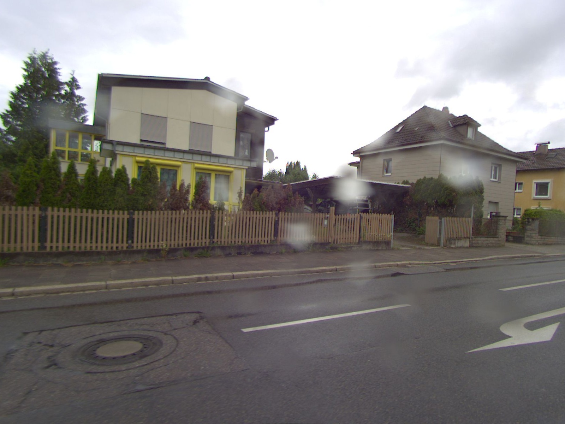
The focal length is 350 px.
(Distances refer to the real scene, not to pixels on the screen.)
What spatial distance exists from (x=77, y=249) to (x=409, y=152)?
22.9m

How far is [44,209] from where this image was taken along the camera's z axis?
8072 mm

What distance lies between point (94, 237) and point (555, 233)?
23.5m

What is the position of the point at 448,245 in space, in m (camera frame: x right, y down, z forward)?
(7.09, 1.38, 14.57)

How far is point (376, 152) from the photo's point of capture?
28620mm

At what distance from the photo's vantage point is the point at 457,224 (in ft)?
51.0

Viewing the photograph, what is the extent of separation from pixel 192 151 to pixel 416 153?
53.8 feet

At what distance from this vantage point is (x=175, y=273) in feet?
24.0

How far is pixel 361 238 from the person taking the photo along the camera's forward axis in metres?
12.7

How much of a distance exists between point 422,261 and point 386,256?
114 cm

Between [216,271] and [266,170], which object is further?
[266,170]

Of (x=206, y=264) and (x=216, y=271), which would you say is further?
(x=206, y=264)

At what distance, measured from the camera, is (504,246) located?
15.5 meters

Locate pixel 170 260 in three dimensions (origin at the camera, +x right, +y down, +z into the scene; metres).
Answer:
(-2.78, 1.16, 8.72)

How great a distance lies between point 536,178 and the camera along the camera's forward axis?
1422 inches

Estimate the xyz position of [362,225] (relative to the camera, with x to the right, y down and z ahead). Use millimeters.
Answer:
(2949, 487, 12742)

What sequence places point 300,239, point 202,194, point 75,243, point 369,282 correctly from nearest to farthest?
1. point 75,243
2. point 202,194
3. point 300,239
4. point 369,282

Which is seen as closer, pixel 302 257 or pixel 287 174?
pixel 302 257

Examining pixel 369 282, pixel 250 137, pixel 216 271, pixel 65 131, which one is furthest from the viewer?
pixel 65 131

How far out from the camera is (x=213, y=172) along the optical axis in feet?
57.4

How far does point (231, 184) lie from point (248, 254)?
8.45 metres

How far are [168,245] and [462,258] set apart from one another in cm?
972

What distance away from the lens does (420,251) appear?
12.6m
